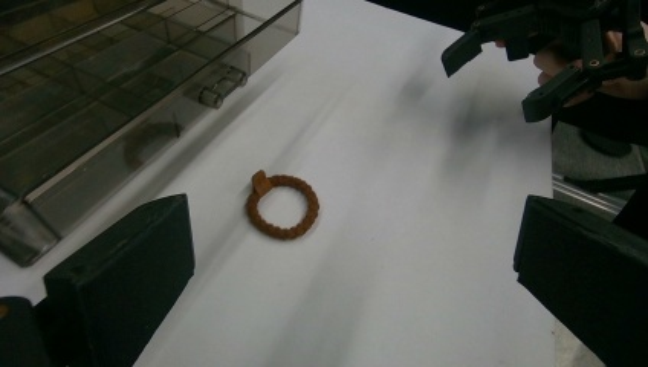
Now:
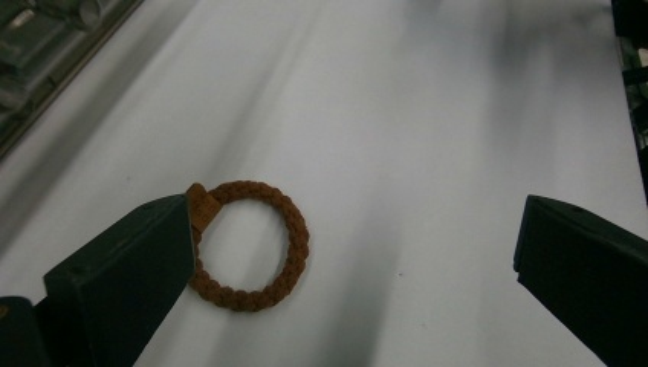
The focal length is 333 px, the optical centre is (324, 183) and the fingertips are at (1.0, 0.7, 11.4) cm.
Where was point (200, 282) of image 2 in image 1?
[257, 218]
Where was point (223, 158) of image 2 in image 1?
[277, 163]
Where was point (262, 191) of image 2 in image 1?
[296, 182]
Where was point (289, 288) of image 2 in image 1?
[304, 229]
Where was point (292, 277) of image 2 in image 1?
[307, 224]
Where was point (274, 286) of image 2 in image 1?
[296, 227]
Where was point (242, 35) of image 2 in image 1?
[295, 104]
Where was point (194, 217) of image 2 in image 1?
[258, 186]
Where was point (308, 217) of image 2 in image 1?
[320, 198]
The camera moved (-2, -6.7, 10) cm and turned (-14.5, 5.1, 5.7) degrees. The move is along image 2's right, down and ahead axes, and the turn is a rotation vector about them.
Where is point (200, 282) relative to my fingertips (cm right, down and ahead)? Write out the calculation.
Match in image 1: (257, 218)
Lens distortion: small
Without the rotation = (257, 218) rotated by (14.5, -5.1, -5.7) degrees = (225, 141)
Parallax in y = 141 − 282 = -141 px
Pixels from centre = 141 − 183 = -42 px
Depth = (focal length × move down − pixels from centre × move ahead) ÷ parallax = (333 × (-6.7) − (-42) × 10) ÷ (-141) = (-2231.1 − (-420)) ÷ (-141) = -1811.1 ÷ (-141) = 12.8 cm
Right of the camera = (x − centre x) × depth ÷ focal length = (200 − 324) × 12.8 ÷ 333 = -4.8 cm
Down from the camera = (y − centre y) × depth ÷ focal length = (282 − 183) × 12.8 ÷ 333 = 3.8 cm
Offset = (right, down, depth) − fingertips = (-4.8, 3.8, 12.8) − (1.0, 0.7, 11.4) = (-5.8, 3.1, 1.4) cm
Between the fingers? no
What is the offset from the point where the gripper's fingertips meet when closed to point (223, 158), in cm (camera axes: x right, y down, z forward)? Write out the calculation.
Match in image 1: (277, 163)
Lens distortion: small
Without the rotation = (277, 163) rotated by (14.5, -5.1, -5.7) degrees = (237, 81)
Parallax in y = 81 − 158 = -77 px
Pixels from centre = 81 − 183 = -102 px
Depth = (focal length × move down − pixels from centre × move ahead) ÷ parallax = (333 × (-6.7) − (-102) × 10) ÷ (-77) = (-2231.1 − (-1020)) ÷ (-77) = -1211.1 ÷ (-77) = 15.7 cm
Right of the camera = (x − centre x) × depth ÷ focal length = (223 − 324) × 15.7 ÷ 333 = -4.8 cm
Down from the camera = (y − centre y) × depth ÷ focal length = (158 − 183) × 15.7 ÷ 333 = -1.2 cm
Offset = (right, down, depth) − fingertips = (-4.8, -1.2, 15.7) − (1.0, 0.7, 11.4) = (-5.8, -1.9, 4.3) cm
Between the fingers? no
